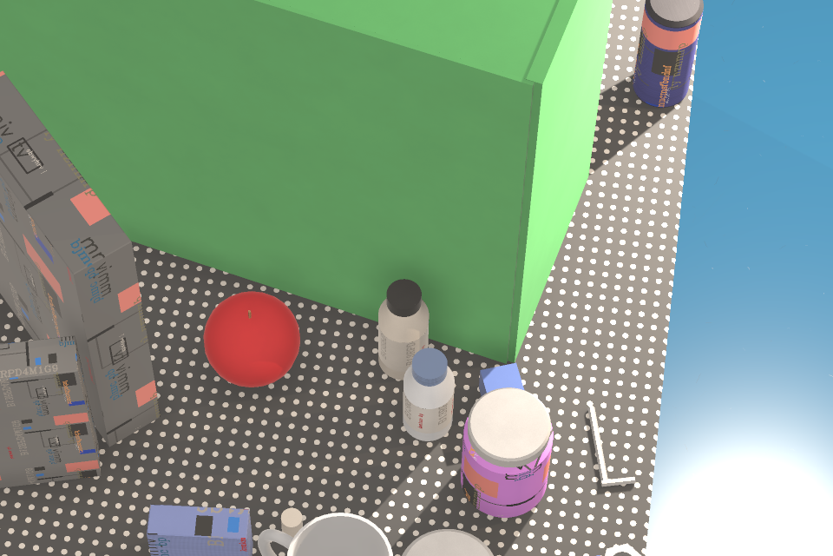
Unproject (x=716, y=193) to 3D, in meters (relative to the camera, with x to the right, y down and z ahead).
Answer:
(0.370, -0.105, 2.974)

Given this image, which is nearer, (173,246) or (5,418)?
(5,418)

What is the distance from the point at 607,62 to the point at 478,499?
19.48 inches

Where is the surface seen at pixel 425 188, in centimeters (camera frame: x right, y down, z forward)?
(0.7, -7.3, 194.7)

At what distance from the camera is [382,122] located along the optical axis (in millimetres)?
1890

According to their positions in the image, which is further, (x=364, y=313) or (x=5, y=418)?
(x=364, y=313)

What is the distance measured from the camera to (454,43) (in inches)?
70.67

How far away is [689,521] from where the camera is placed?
2744 millimetres

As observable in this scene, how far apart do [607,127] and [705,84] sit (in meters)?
0.813

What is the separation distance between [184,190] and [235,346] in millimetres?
144

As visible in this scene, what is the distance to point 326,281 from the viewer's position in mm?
2133

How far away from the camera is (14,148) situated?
1.901m

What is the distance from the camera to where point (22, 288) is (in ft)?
6.759

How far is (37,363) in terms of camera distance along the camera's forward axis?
1.919 meters

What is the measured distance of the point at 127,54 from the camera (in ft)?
6.365

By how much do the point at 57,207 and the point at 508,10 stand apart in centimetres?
38.3
